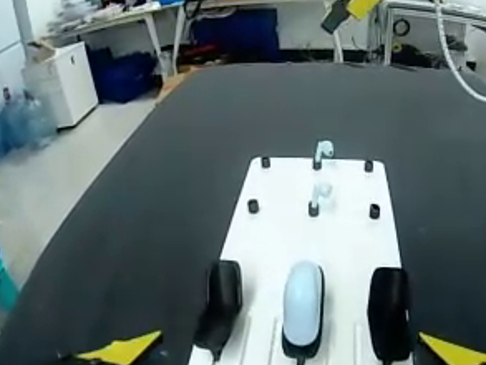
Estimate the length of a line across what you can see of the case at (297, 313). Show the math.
Actual size ~ 2.5 cm
Edges: (282, 313), (322, 315)
Size in the image = sqrt((322 - 282)**2 + (315 - 313)**2) = 40 px
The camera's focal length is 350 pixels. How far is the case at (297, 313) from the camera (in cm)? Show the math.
Depth = focal length * actual size / size in the image = 350 * 2.5 / 40 = 21.9 cm
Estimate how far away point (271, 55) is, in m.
2.76
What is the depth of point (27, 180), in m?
1.86
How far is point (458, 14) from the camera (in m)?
1.86
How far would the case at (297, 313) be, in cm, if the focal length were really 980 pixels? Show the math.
Depth = focal length * actual size / size in the image = 980 * 2.5 / 40 = 61.2 cm
